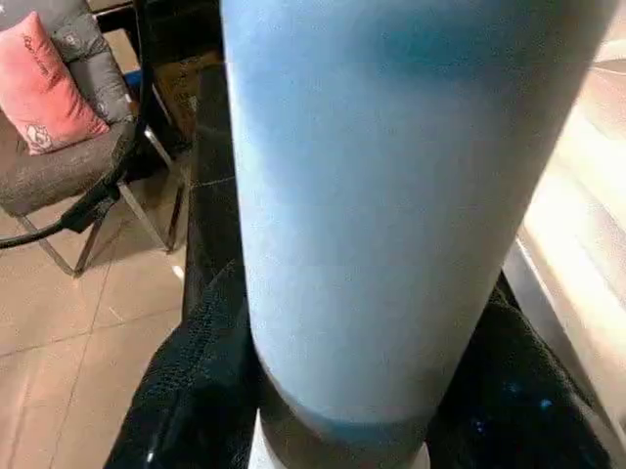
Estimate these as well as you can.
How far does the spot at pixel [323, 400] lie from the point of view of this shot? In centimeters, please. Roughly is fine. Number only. 7
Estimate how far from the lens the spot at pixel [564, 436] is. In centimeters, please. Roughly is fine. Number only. 6
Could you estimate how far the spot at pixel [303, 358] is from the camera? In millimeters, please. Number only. 66
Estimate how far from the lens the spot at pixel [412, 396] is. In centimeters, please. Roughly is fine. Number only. 7
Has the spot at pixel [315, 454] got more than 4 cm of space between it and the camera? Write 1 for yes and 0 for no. 1
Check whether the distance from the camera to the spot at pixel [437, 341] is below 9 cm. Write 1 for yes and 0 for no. 1
